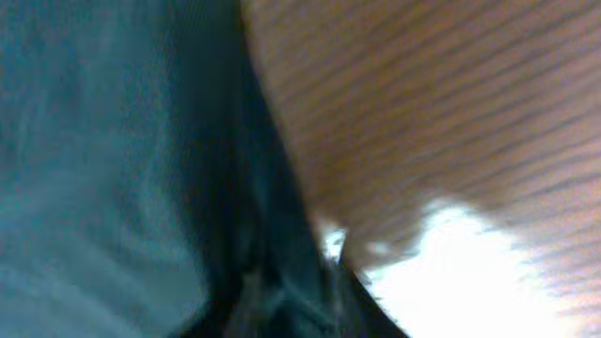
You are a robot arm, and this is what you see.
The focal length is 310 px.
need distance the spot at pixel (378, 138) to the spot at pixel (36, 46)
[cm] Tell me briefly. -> Approximately 10.6 cm.
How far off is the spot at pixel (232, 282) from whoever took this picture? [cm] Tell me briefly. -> The camera is 10.6 cm from the spot at pixel (232, 282).
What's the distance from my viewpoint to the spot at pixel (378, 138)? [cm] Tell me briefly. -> About 7.7 cm from the camera.
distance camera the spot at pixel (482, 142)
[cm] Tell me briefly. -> 7.0 cm.
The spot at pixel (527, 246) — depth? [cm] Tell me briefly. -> That's 7.6 cm.
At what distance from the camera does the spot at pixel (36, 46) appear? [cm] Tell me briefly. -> The camera is 9.3 cm from the spot at pixel (36, 46).
